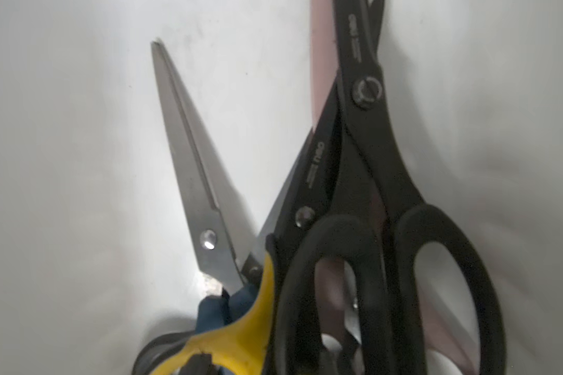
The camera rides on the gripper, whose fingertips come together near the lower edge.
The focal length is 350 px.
Is the scissors near 354,142 positioned less than 10 cm from the arm's fingertips? Write 1 for yes and 0 for no.
Answer: 1
